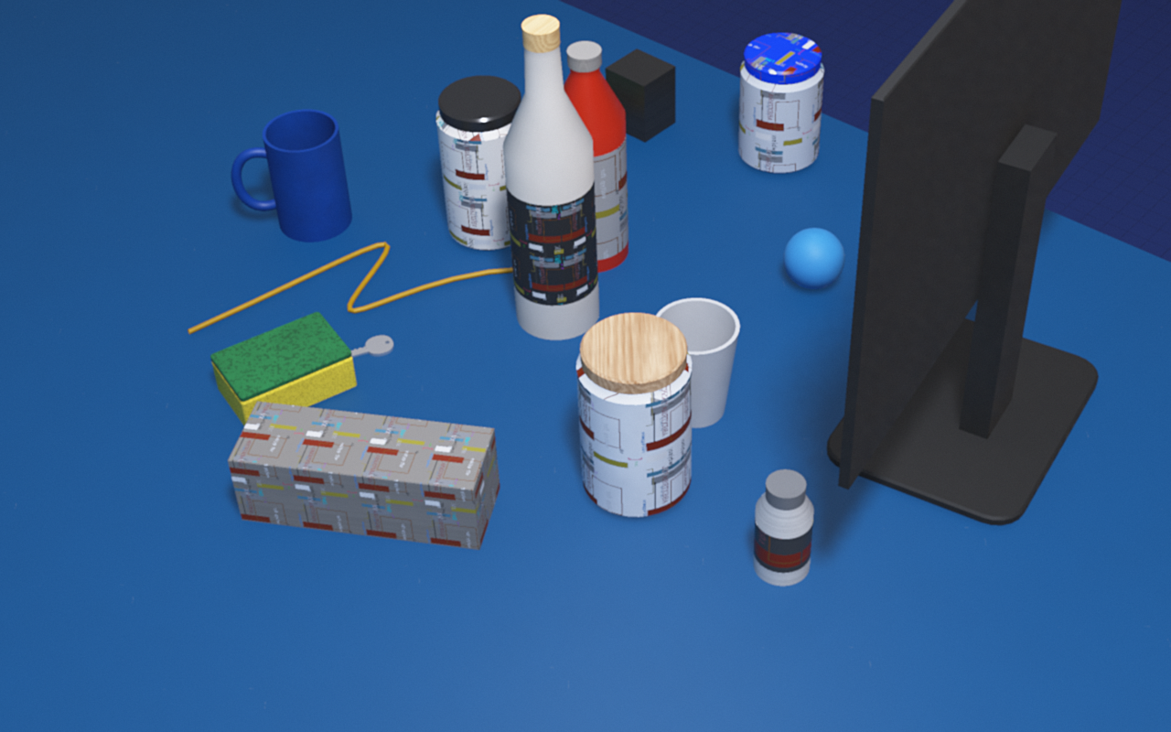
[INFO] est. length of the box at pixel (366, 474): 21 centimeters
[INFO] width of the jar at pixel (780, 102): 8 centimeters
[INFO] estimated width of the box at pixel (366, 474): 10 centimeters
